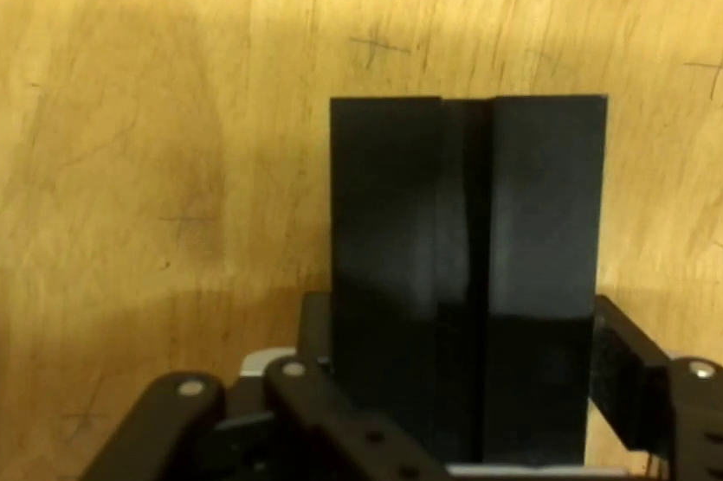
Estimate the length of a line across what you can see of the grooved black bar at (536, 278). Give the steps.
True size ≈ 2.5 cm
Opposite edges: (489, 276), (594, 281)
Apparent size = √((594 - 489)² + (281 - 276)²) = 105 px
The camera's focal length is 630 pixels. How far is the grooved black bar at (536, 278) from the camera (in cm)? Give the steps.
Depth = focal length × true size / apparent size = 630 × 2.5 / 105 = 15.0 cm
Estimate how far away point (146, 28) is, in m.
0.178
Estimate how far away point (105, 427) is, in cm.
17.9
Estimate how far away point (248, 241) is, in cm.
18.1
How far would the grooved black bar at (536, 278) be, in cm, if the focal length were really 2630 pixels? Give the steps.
Depth = focal length × true size / apparent size = 2630 × 2.5 / 105 = 62.6 cm
